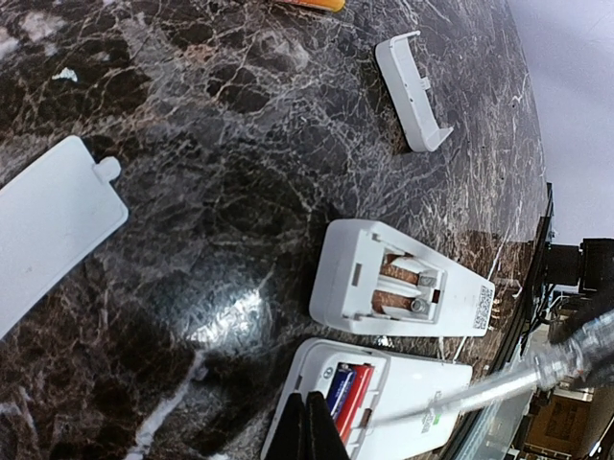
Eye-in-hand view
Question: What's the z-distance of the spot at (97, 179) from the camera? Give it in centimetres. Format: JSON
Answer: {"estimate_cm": 6.3}

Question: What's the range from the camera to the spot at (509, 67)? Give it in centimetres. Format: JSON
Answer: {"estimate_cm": 30.5}

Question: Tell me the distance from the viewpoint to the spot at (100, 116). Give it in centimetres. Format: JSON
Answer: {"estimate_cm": 6.4}

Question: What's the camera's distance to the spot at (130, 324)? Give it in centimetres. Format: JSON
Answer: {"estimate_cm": 7.1}

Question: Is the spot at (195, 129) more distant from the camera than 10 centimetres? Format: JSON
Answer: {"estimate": false}

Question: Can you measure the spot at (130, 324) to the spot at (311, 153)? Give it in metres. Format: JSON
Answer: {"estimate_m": 0.075}

